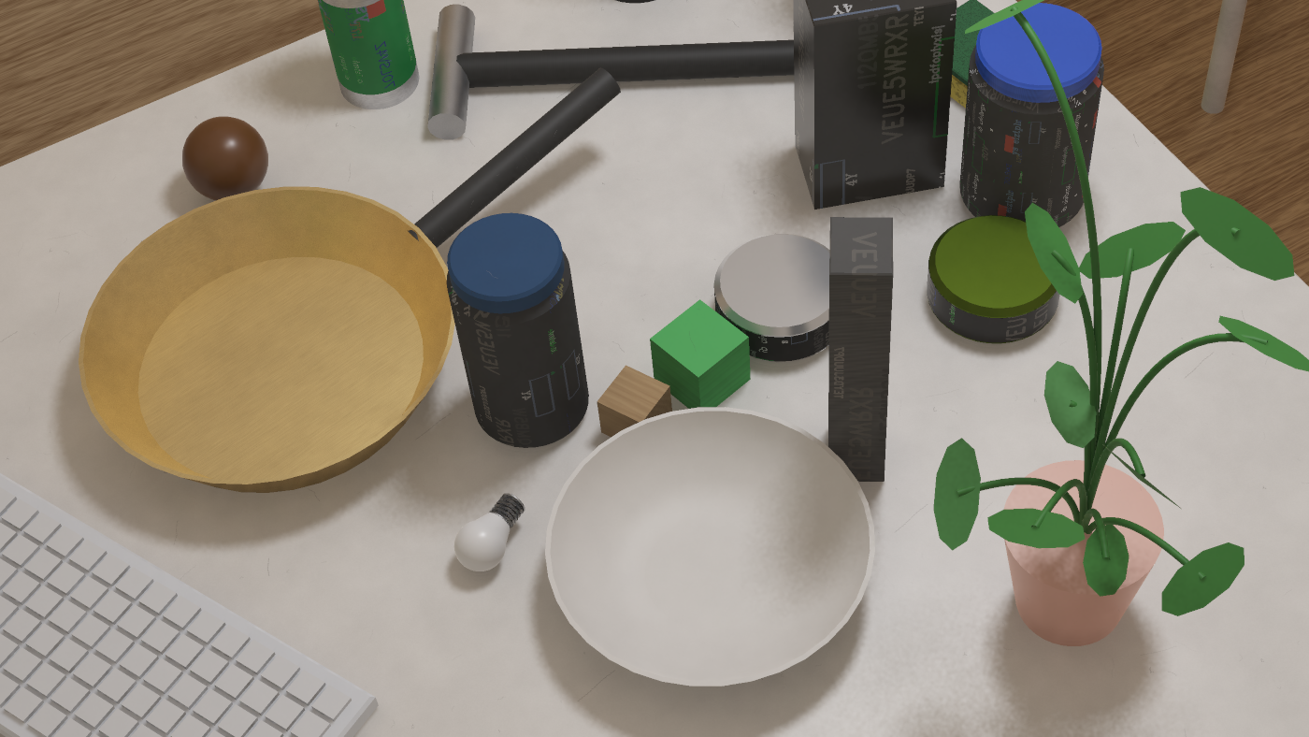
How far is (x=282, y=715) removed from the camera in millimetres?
1182

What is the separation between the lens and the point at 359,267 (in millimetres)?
1398

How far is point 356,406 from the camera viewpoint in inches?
52.27

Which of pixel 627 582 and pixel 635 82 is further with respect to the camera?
pixel 635 82

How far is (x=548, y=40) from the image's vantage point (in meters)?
1.525

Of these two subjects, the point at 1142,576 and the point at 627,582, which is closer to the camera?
the point at 1142,576

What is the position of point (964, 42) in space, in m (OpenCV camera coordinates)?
(0.217, -0.228, 1.456)

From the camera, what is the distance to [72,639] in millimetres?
1224

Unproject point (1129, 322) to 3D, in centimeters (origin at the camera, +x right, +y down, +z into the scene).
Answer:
(30.4, -3.0, 133.4)

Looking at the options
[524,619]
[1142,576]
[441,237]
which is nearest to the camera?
[1142,576]

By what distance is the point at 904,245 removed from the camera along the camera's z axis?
1385mm

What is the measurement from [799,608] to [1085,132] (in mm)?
360

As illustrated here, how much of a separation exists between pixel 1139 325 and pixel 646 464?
369 millimetres

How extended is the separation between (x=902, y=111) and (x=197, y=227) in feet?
1.547

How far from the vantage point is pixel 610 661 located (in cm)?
120.9

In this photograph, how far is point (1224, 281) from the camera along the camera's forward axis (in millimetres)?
1349

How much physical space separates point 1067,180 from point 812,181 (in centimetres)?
16.9

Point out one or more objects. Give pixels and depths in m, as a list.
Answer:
- jar [518, 329]: 1.204 m
- box [859, 341]: 1.163 m
